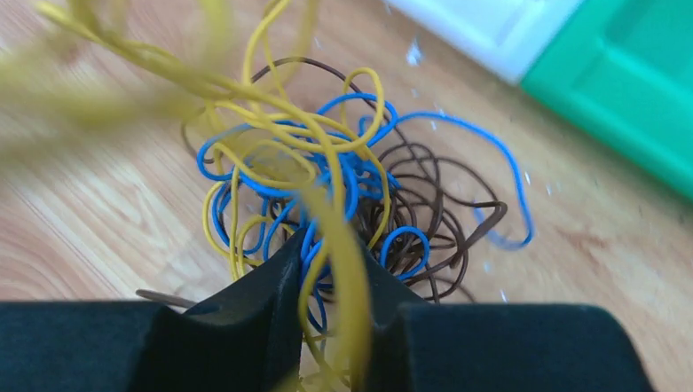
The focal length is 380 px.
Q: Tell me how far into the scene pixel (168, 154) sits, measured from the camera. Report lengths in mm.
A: About 176 millimeters
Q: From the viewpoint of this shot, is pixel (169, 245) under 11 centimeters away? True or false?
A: False
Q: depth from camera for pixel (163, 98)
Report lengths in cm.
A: About 18.1 centimeters
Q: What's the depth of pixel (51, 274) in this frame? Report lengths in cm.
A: About 16.5 centimeters
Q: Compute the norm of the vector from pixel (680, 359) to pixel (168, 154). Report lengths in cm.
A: About 23.8 centimeters
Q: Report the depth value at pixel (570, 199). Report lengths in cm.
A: About 17.2 centimeters
